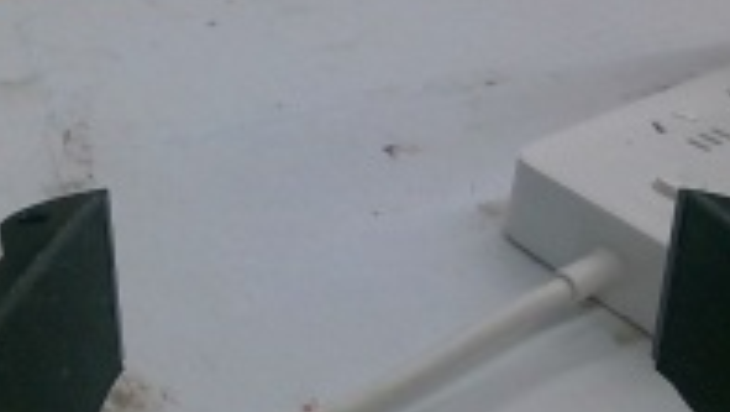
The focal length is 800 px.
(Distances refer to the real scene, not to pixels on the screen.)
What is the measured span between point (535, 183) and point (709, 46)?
0.207 meters

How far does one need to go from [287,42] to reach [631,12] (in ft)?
0.610

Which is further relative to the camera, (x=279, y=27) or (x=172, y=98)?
(x=279, y=27)

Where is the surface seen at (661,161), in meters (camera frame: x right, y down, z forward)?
(0.089, -0.013, 0.249)

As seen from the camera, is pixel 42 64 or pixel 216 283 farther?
pixel 42 64

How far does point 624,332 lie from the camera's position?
22.9cm

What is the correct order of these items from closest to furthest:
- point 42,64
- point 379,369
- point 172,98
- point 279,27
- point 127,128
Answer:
point 379,369 < point 127,128 < point 172,98 < point 42,64 < point 279,27

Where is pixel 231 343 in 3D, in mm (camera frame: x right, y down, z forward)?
(-37, 38, 219)

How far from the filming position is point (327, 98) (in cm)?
34.5

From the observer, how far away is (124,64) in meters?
0.370

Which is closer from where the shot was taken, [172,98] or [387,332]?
[387,332]

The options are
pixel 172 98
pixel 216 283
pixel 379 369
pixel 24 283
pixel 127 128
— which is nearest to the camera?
pixel 24 283

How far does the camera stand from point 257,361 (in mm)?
213

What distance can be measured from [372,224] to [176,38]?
18.2 cm

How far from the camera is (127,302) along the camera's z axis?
23.2 centimetres

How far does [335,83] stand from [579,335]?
174 millimetres

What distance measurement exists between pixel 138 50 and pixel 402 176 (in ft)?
0.539

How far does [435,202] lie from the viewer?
280 mm

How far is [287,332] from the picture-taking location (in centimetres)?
22.4

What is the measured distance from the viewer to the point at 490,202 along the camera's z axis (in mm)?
281

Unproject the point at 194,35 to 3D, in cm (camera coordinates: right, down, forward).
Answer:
(-8.6, -8.5, 39.9)

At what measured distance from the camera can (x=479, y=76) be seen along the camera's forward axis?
36.7 centimetres

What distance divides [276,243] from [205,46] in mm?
165
